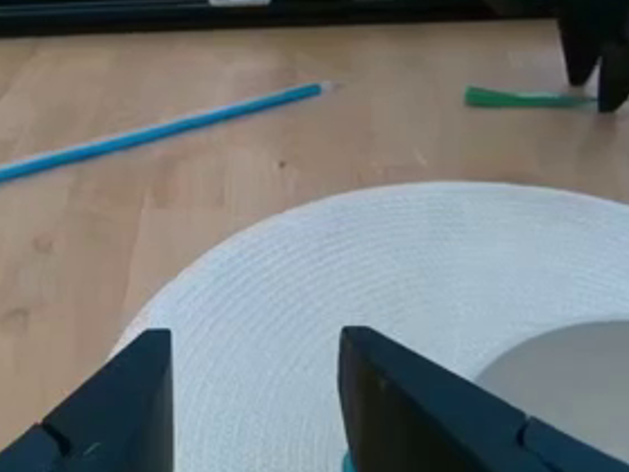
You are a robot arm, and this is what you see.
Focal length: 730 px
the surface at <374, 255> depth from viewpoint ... 39 cm
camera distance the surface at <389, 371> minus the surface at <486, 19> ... -51 cm
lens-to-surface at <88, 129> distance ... 47 cm
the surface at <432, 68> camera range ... 54 cm
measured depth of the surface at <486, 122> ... 49 cm
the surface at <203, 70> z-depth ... 54 cm
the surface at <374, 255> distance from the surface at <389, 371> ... 30 cm
